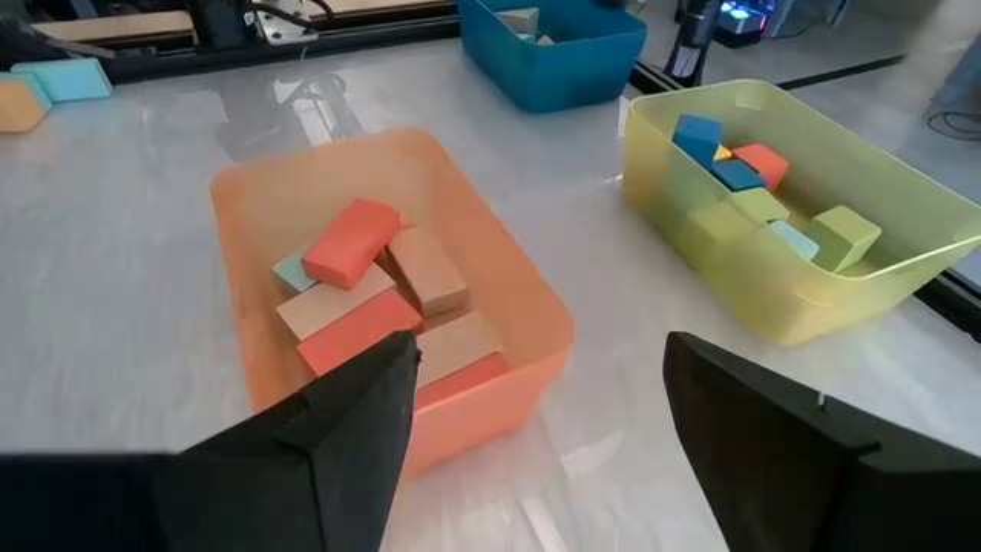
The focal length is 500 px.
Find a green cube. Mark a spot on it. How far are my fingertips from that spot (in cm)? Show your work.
Where the fingertips would meet: pixel (537, 361), depth: about 10.9 cm
Green cube: pixel (843, 232), depth: about 31.0 cm
Forward = object depth - fingertip depth = 31.0 - 10.9 = 20.1 cm
Right of the fingertips: about 21.2 cm
Down from the fingertips: about -4.6 cm
Distance = sqrt(forward^2 + right^2 + down^2) = sqrt(20.1^2 + 21.2^2 + (-4.6)^2) = 29.6 cm
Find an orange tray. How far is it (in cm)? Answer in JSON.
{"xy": [278, 193], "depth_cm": 28.5}
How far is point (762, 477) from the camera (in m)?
0.074
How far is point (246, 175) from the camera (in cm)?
27.0
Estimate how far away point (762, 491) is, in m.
0.074
